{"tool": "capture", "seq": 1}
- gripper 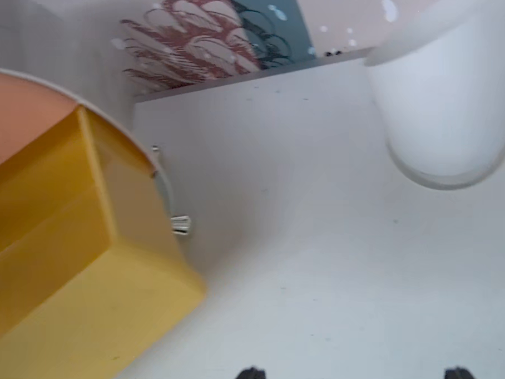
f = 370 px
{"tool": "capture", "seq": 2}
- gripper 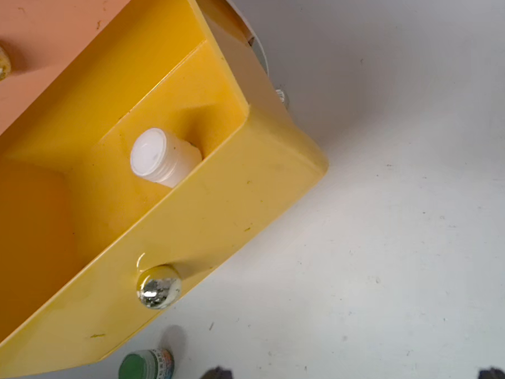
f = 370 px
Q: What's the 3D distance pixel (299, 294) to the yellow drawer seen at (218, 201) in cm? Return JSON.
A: {"result_cm": 15.6}
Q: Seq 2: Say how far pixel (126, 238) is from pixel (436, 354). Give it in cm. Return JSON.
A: {"result_cm": 21.4}
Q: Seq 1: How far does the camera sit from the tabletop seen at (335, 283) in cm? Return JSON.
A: {"result_cm": 32.7}
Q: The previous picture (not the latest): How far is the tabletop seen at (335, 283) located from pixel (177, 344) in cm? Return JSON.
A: {"result_cm": 15.7}
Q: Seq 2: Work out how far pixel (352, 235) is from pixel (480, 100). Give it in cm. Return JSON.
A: {"result_cm": 15.0}
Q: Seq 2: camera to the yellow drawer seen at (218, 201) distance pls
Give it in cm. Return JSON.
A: {"result_cm": 20.9}
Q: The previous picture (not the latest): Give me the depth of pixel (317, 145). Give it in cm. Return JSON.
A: {"result_cm": 41.4}
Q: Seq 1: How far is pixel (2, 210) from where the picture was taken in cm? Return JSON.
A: {"result_cm": 36.4}
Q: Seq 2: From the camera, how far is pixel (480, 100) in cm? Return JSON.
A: {"result_cm": 26.8}
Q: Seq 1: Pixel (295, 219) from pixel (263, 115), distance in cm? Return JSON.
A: {"result_cm": 15.3}
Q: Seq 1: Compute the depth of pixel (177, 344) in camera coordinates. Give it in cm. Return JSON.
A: {"result_cm": 37.9}
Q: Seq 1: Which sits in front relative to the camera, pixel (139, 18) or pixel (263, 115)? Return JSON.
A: {"result": "pixel (263, 115)"}
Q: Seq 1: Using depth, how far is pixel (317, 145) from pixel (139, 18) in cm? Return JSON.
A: {"result_cm": 31.7}
